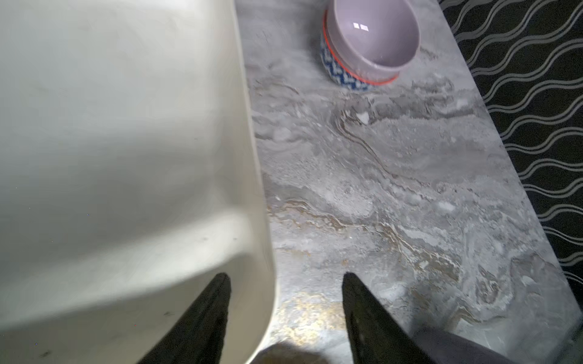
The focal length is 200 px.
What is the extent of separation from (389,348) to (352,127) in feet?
0.855

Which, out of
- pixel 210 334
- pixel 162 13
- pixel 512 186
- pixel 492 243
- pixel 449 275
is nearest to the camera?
pixel 210 334

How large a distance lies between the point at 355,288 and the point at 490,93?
0.525 metres

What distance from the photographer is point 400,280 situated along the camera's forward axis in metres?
0.256

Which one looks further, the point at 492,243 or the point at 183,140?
the point at 492,243

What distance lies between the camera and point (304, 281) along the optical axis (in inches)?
8.80

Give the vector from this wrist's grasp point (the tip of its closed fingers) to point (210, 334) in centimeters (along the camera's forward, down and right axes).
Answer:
(-2.2, 0.3, -2.6)

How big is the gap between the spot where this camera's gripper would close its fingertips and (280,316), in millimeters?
145

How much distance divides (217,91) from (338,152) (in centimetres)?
16.9

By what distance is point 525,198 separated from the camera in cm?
36.1

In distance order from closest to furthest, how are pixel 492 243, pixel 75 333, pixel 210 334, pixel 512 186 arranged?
pixel 210 334, pixel 75 333, pixel 492 243, pixel 512 186

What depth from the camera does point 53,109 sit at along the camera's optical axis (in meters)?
0.194

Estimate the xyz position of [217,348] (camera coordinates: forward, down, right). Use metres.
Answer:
(0.080, 0.065, -0.027)

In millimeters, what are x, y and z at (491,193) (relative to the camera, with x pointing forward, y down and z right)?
(339, 34, 340)

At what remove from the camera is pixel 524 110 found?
1.200ft

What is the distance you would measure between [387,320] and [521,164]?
0.512 m

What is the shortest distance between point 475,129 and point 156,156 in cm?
50.1

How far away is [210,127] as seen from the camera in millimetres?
232

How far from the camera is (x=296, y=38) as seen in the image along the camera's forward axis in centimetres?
29.7

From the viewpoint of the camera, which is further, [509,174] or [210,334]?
[509,174]

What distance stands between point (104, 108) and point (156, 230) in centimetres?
12.8

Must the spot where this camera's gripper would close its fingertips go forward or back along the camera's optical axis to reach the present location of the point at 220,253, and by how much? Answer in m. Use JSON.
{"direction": "forward", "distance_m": 0.112}

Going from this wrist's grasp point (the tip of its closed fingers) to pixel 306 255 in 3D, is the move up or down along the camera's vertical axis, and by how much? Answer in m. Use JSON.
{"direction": "down", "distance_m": 0.037}

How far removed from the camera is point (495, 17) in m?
0.370

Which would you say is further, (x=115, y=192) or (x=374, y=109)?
(x=374, y=109)

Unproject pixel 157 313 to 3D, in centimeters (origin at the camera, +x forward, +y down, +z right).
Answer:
(18.1, 11.8, -11.5)

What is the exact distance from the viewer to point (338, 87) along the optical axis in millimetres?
299
